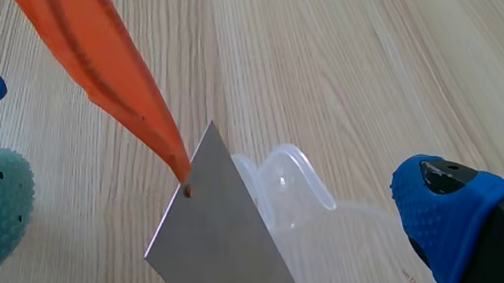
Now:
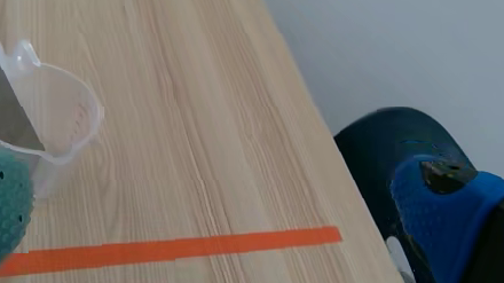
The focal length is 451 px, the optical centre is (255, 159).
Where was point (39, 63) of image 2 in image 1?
[332, 203]
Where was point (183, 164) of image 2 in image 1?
out of view
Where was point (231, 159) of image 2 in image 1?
out of view
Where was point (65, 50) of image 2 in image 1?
[313, 118]
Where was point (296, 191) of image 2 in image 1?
out of view
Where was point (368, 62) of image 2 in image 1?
out of view
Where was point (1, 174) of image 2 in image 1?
on the gripper
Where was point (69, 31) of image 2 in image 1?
[311, 83]
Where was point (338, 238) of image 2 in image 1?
out of view
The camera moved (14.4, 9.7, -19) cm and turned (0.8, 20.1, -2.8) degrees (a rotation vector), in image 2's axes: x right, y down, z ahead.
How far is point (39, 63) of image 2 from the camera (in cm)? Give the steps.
In image 1: (332, 203)
Lens distortion: small
Corrected for the turn = (332, 203) rotated by (-0.8, -20.1, 2.8) degrees = (170, 209)
Parallax in y = 209 − 63 = 146 px
Pixels from centre = 209 − 159 = 50 px
Depth = (focal length × move down − pixels from centre × move ahead) ÷ parallax = (451 × 9.7 − 50 × (-19)) ÷ 146 = (4374.7 − (-950)) ÷ 146 = 5324.7 ÷ 146 = 36.5 cm
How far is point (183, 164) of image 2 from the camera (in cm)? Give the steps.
In image 1: out of view, so can't triangulate
Estimated depth ≈ 47.8 cm
